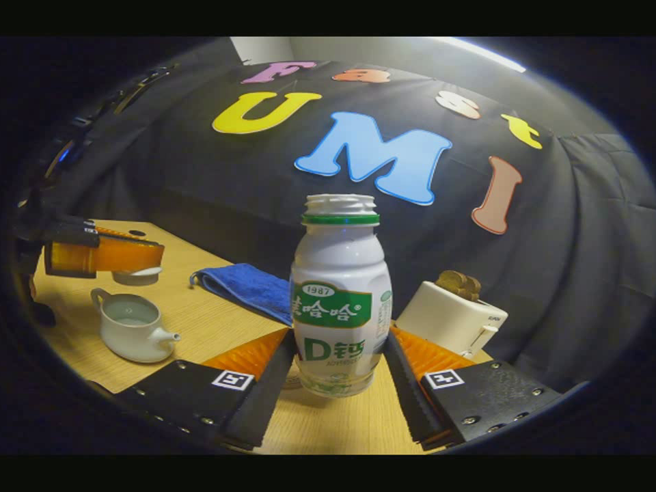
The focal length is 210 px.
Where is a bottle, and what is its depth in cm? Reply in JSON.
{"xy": [340, 277], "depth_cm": 9.7}
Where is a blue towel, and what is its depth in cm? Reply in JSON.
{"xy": [246, 285], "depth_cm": 36.0}
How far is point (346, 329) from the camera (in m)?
0.102
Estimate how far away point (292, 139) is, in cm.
45.9
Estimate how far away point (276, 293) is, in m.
0.396
